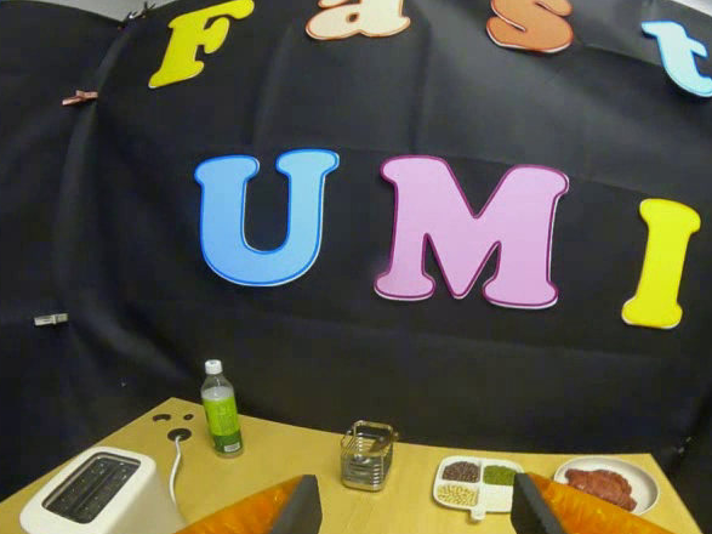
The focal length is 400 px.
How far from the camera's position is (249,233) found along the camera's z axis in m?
0.82

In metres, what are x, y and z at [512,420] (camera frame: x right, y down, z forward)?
(0.314, 0.354, 0.705)

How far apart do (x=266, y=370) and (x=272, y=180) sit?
0.46m

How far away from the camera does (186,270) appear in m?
0.87

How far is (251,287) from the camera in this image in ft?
2.71

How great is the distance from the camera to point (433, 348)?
2.423 feet

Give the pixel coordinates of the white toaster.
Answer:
[94, 499]

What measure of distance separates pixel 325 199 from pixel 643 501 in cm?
84.7

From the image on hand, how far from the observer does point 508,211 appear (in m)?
0.69

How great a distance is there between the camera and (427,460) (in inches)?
24.95

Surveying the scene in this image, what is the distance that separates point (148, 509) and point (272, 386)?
0.51m

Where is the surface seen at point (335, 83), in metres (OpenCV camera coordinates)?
(-0.058, -0.445, 0.756)

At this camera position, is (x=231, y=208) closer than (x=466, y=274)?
No

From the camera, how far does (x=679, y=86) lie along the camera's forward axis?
22.59 inches

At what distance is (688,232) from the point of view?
0.60 meters

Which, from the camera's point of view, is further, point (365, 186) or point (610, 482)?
point (365, 186)

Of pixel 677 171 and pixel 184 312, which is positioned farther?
pixel 184 312

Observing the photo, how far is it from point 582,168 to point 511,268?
0.27m
